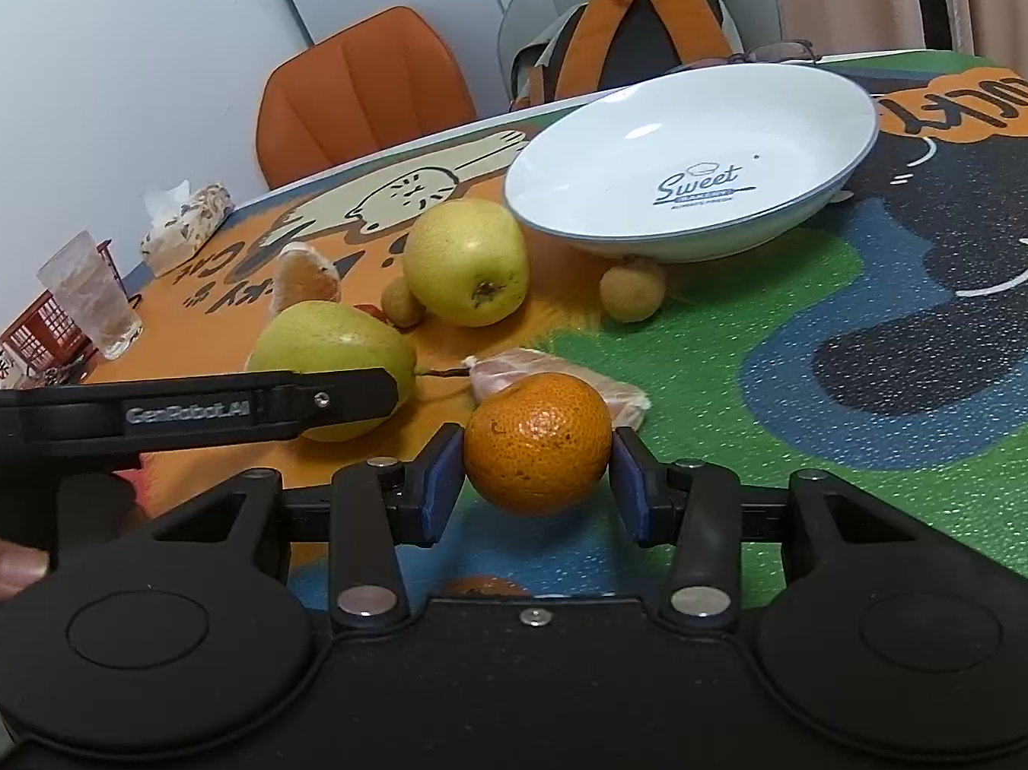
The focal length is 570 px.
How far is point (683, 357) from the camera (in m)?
0.213
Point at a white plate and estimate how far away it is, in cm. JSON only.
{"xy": [694, 164], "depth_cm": 31.7}
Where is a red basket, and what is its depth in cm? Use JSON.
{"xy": [52, 346], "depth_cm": 51.5}
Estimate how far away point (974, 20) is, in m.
1.020
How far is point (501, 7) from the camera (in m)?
1.045
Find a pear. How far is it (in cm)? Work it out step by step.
Location: (466, 254)
Edge pixels: (454, 200), (475, 326)
Apparent size = sqrt((475 - 454)^2 + (326 - 200)^2) = 128 px
Physical size ≈ 5.9 cm
Depth = focal length * physical size / apparent size = 570 * 5.9 / 128 = 26.3 cm
